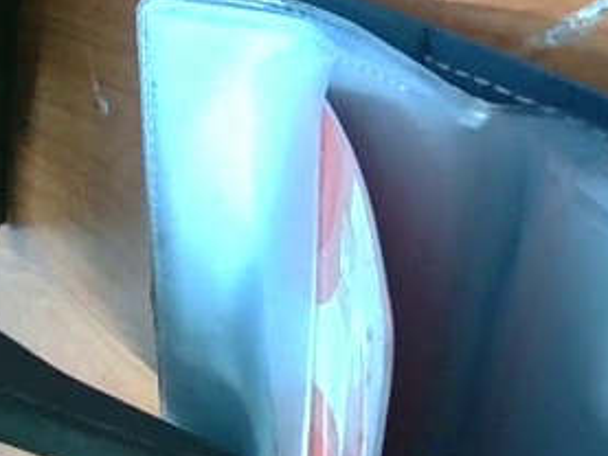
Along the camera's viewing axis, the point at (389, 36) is 9.7cm out.
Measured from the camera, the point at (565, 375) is 7.5cm away.
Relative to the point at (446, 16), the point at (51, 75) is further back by 11.9cm.
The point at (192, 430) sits 15.4cm from the camera.
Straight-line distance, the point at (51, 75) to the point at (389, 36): 13.3cm.
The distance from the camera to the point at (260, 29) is 10.6cm.
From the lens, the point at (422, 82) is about 8.4cm away.
